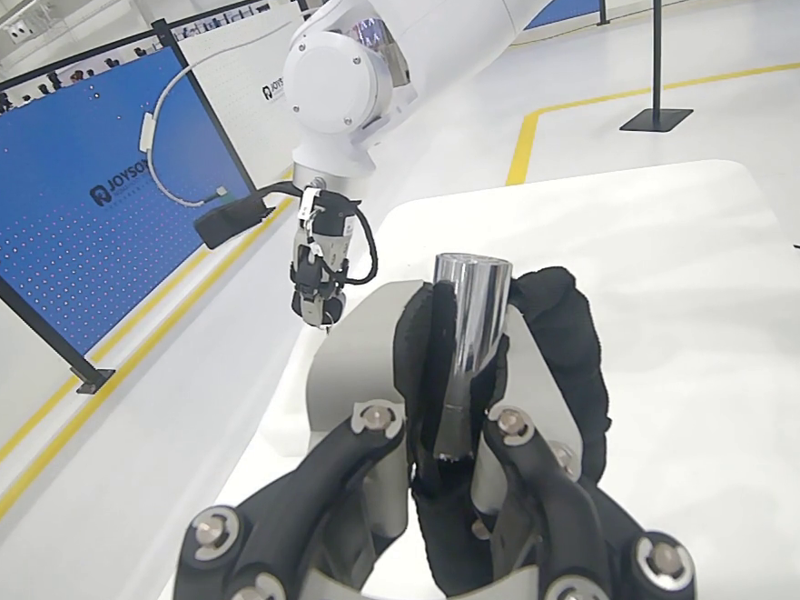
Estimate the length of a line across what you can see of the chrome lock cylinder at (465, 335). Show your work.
True span ≈ 5.2 cm
Edges: (452, 460), (474, 255)
Span in the image = √((474 - 452)² + (460 - 255)²) = 206 px
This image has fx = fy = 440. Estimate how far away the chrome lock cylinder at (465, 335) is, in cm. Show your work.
Depth = focal length × true span / span in the image = 440 × 5.2 / 206 = 11.1 cm
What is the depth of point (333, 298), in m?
0.473
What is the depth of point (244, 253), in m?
2.560
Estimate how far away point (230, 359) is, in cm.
176.5
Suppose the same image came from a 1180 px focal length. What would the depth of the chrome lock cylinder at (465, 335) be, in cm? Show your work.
Depth = focal length × true span / span in the image = 1180 × 5.2 / 206 = 29.8 cm
